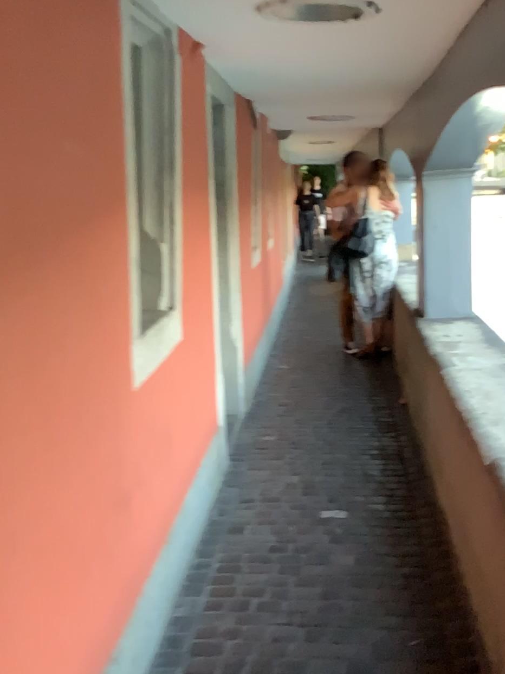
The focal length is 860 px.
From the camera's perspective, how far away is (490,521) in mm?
2468

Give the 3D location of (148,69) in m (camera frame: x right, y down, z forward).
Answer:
(-0.33, -0.85, 2.80)

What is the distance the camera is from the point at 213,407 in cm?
420

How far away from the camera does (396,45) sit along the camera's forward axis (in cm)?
339

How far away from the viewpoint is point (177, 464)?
10.9 ft

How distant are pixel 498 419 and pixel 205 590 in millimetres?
1166

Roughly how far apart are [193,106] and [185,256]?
0.62 meters

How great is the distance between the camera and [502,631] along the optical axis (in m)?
2.34

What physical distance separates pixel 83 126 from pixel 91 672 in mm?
1252

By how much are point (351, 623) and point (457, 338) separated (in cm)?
188

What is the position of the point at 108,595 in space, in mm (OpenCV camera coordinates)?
(-362, 646, 2180)

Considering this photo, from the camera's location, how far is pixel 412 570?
3089 mm

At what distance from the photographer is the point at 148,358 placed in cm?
283

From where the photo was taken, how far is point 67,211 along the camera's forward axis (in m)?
1.91

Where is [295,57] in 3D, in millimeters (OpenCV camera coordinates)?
(187, -1218, 3782)

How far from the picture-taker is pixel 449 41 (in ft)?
10.6
